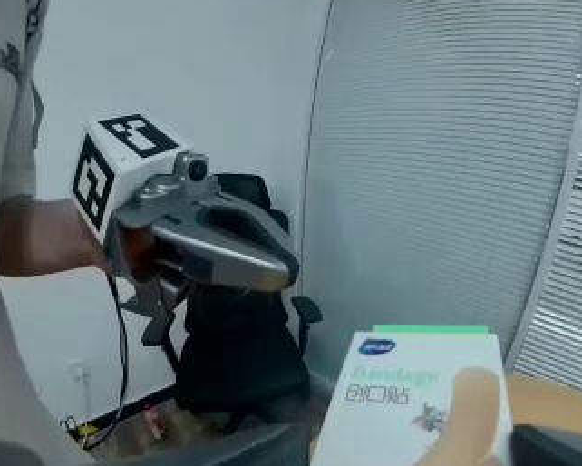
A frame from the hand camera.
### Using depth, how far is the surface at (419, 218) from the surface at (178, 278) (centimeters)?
82.0 cm

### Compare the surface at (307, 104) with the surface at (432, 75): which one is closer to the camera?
the surface at (432, 75)

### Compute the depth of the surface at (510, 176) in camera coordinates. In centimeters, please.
60.6 cm

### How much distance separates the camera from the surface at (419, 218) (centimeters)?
86.1 cm

